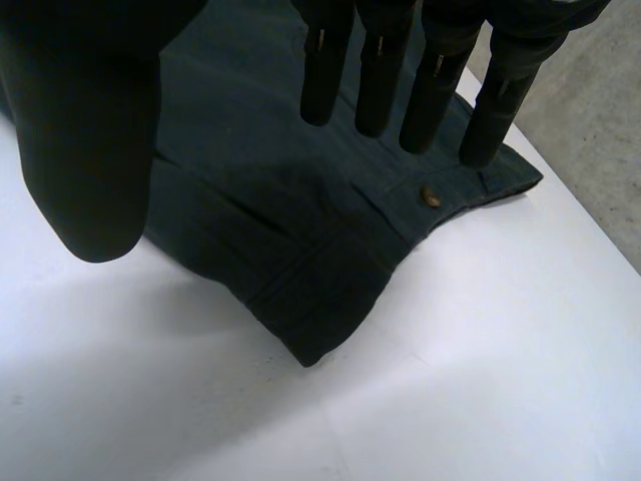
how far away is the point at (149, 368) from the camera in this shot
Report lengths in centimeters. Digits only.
14.7

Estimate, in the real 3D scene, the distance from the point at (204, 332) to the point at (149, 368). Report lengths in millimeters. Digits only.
25

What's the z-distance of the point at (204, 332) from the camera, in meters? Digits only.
0.163

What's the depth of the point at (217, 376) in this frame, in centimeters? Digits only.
15.6

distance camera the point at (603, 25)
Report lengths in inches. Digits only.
20.4

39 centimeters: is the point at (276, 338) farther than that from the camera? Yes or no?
No.

